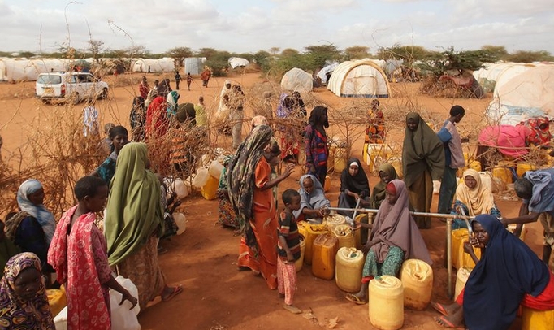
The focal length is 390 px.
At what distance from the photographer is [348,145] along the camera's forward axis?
828cm

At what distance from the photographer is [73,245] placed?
7.87 ft

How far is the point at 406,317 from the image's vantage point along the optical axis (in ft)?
12.3

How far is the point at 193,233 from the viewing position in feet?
18.3

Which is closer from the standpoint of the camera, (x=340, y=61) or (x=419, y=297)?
(x=419, y=297)

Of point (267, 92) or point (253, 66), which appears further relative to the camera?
point (253, 66)

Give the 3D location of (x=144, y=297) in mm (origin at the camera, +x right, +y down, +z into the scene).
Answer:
(-1238, 1236, 3552)

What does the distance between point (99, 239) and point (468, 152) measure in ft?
23.8

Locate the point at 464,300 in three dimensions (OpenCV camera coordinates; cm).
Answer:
(165, 119, 354)

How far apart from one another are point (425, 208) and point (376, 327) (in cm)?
233

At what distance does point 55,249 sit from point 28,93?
4.61m

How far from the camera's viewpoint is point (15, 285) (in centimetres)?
207

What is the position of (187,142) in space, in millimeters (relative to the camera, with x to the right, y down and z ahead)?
(-1477, -367, 6313)

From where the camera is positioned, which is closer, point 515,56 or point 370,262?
point 370,262

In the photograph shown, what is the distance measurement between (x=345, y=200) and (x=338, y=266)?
1496 millimetres

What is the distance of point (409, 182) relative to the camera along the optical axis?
535 cm

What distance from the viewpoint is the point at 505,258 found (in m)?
3.31

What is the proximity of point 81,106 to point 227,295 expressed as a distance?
363 centimetres

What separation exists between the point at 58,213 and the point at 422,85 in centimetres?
1995

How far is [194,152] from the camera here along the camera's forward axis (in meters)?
6.66

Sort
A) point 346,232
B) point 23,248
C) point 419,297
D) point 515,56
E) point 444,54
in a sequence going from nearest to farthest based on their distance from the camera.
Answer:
point 23,248, point 419,297, point 346,232, point 444,54, point 515,56

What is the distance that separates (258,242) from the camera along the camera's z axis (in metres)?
3.98

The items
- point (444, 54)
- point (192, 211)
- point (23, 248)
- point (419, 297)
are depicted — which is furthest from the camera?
point (444, 54)
